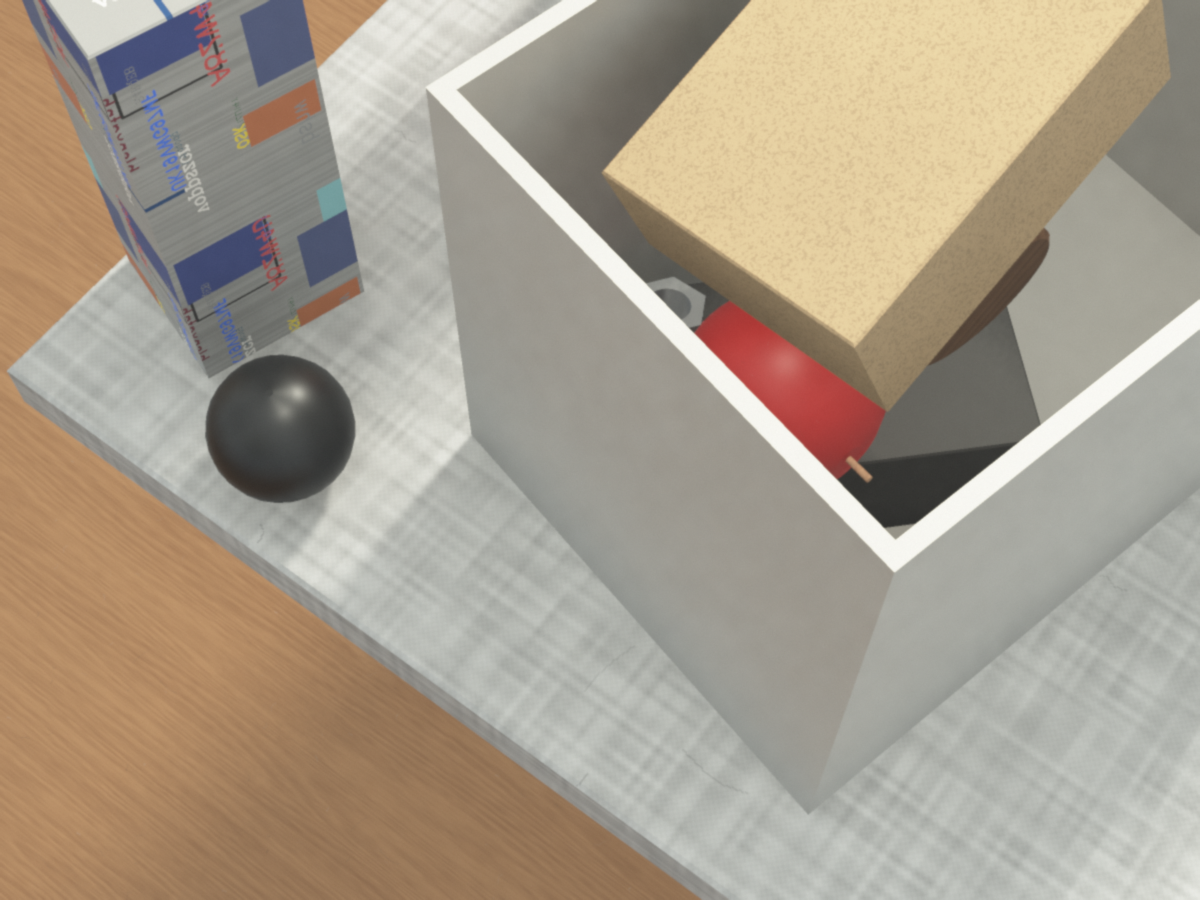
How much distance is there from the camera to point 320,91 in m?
0.654

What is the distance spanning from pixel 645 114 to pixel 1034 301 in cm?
21.8

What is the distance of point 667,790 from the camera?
675mm

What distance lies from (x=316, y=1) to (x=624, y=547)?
50.33 inches

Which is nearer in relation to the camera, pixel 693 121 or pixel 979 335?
pixel 693 121

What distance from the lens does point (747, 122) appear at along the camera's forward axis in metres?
0.549

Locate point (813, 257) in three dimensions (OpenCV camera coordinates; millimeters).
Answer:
(60, -54, 526)

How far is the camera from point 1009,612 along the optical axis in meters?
0.643

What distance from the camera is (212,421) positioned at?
2.277 ft

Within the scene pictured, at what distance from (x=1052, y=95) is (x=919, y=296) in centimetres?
6.7

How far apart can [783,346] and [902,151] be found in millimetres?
88

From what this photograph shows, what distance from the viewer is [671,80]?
0.628m

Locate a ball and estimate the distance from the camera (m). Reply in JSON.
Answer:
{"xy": [280, 428], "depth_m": 0.683}

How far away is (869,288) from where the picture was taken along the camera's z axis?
0.516 metres

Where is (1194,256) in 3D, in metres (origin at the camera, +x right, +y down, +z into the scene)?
(0.248, -0.081, 0.777)

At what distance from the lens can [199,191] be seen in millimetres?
656

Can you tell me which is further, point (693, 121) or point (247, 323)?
point (247, 323)

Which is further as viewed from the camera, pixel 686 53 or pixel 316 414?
pixel 316 414
